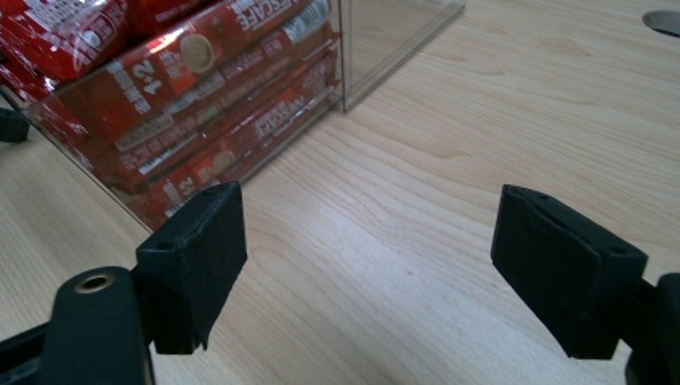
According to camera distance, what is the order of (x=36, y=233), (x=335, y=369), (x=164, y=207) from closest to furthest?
1. (x=335, y=369)
2. (x=164, y=207)
3. (x=36, y=233)

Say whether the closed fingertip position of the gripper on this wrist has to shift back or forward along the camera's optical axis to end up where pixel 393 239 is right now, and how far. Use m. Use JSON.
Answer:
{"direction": "forward", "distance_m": 0.072}

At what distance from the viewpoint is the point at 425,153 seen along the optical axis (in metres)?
0.22

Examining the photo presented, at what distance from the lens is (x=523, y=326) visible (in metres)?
0.15

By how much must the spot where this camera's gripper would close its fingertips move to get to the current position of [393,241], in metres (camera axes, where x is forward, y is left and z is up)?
(0.072, -0.020, -0.019)

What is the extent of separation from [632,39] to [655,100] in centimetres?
8.4

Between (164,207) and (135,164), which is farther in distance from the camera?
(164,207)

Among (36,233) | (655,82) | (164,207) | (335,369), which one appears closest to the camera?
(335,369)

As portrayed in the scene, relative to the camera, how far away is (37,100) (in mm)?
128

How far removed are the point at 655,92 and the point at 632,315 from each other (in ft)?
0.88

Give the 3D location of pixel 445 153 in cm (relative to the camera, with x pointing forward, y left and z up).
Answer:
(22.0, -6.7, 2.5)

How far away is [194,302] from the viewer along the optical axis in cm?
6.8

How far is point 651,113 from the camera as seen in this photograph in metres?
0.24

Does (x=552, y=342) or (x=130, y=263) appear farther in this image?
(x=130, y=263)

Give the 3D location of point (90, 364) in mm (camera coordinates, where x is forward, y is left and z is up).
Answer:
(46, 33, -23)

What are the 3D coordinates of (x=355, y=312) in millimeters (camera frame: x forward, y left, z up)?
(162, -7, -56)

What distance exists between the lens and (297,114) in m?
0.22

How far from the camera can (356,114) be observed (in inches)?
9.71

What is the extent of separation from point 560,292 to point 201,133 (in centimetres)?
15.6

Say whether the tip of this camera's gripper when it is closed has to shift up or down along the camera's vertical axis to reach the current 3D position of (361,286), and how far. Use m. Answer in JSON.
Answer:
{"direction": "down", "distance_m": 0.039}

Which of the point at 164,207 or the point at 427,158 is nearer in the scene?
the point at 164,207

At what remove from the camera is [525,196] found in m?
0.09

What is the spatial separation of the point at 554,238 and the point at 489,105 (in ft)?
0.64

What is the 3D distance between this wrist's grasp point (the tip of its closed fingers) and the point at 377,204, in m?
0.09

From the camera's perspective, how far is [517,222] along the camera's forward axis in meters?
0.09

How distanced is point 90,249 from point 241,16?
14.7cm

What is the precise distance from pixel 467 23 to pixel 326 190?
0.23m
